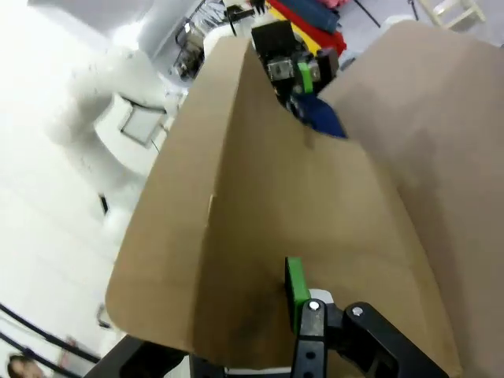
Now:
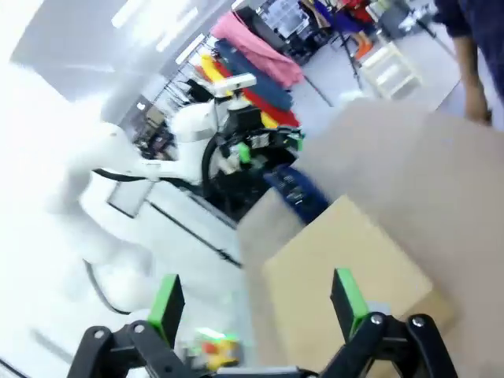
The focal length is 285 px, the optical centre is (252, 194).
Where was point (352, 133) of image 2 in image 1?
[392, 59]
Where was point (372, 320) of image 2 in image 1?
on the gripper
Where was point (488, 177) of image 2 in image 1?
out of view
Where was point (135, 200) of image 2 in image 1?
[148, 127]
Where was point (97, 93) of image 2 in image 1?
[133, 18]
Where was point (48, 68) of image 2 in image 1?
[74, 1]
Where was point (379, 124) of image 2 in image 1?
[426, 52]
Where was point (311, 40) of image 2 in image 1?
out of view
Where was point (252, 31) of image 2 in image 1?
out of view
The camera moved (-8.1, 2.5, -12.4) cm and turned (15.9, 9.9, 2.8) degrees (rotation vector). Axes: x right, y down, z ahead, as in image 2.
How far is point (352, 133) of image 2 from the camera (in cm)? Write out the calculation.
In image 1: (392, 59)
Lens distortion: too large to triangulate
Depth by eye: about 71.6 cm
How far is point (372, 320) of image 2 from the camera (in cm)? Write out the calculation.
In image 1: it moves with the camera, so can't triangulate
Depth by eye: about 9.5 cm
